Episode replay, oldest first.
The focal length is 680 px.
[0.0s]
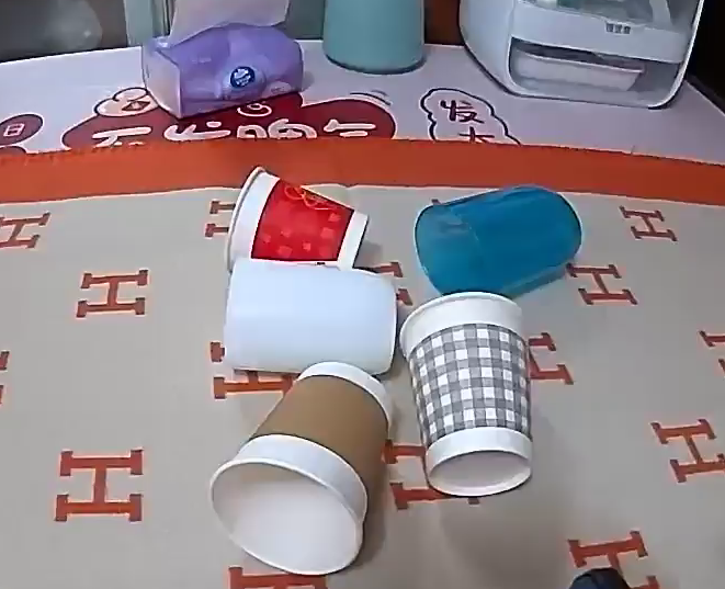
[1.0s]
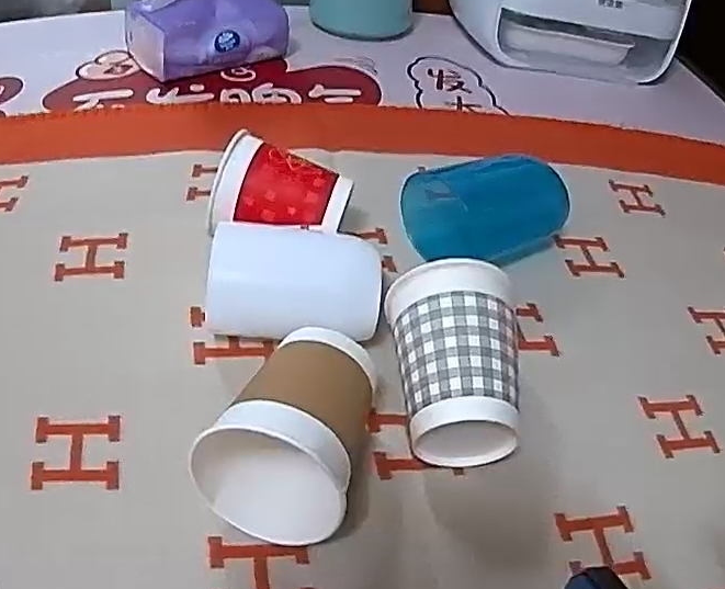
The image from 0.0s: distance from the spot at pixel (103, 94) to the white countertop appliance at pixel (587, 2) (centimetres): 52.2
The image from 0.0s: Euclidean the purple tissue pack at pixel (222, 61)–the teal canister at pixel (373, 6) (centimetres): 18.1
